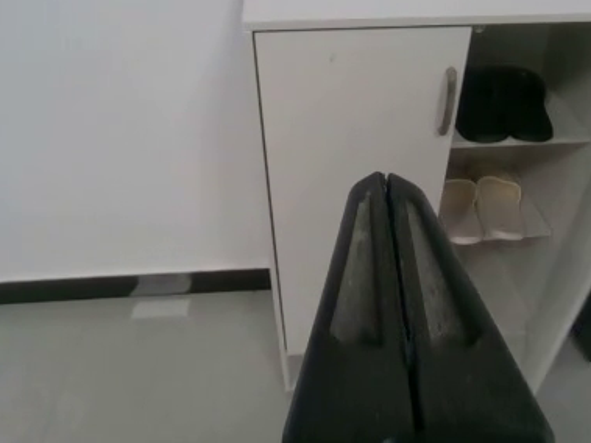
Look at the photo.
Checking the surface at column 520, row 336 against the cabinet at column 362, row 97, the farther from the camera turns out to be the surface at column 520, row 336.
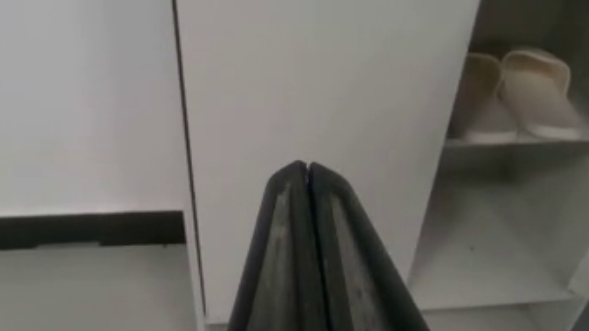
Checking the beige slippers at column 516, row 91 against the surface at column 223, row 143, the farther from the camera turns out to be the beige slippers at column 516, row 91.
